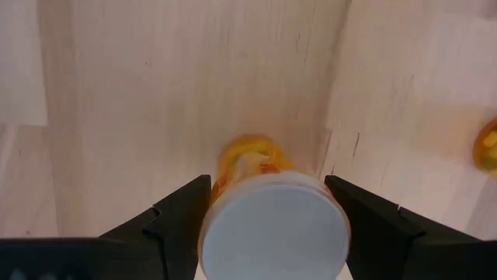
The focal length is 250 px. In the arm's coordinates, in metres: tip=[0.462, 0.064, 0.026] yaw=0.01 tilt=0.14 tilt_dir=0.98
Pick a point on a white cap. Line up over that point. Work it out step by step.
White cap: at (275, 233)
Going straight down, the gripper lands at: (271, 184)
Error right in the image ≈ -0.005 m
Error up in the image ≈ -0.001 m
Image right, in the arm's axes = (cos(yaw), sin(yaw)) = (cos(0.01), sin(0.01)) = (1.000, 0.010)
Image up, in the arm's axes = (-sin(yaw), cos(yaw)) = (-0.010, 1.000)
Move = error right · image right + error up · image up = -0.005 · (1.000, 0.010) + (-0.001) · (-0.010, 1.000) = (-0.005, -0.001) m
Target = tip + move = (0.462, 0.064) + (-0.005, -0.001) = (0.457, 0.063) m
Length of the move = √((-0.005)² + (-0.001)²) = 0.005 m
Lined up to begin with (within 0.02 m)? 0.005 < 0.02, so yes
